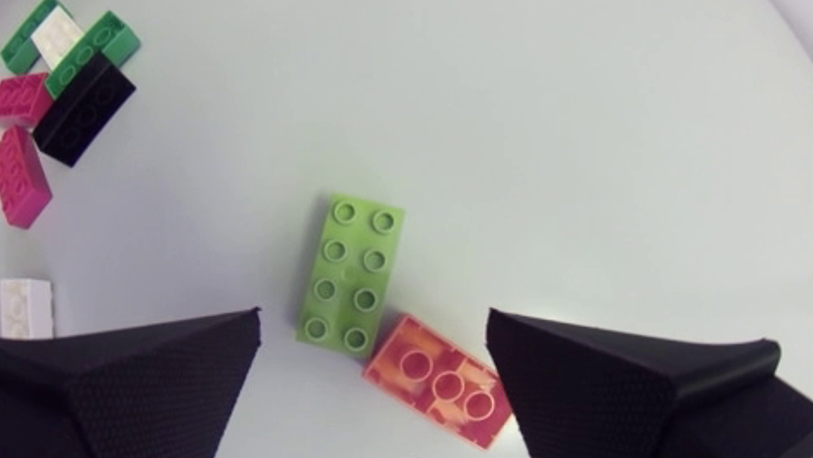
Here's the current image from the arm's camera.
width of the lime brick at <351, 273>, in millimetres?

31 mm

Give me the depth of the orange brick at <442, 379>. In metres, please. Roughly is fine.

0.15 m

